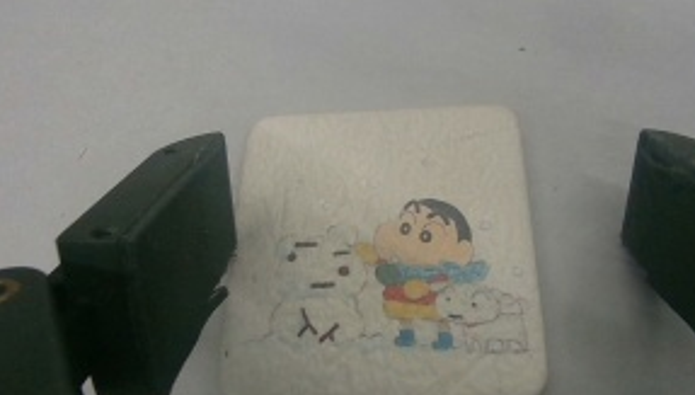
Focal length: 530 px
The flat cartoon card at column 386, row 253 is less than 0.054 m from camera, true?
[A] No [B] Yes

A

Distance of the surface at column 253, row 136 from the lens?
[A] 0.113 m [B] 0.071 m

A

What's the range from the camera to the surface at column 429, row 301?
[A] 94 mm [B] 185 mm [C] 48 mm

A

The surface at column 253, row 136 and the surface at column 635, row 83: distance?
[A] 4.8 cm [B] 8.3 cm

B

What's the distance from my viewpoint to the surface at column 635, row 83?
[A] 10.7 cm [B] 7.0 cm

A

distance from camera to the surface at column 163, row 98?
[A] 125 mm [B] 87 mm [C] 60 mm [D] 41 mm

A

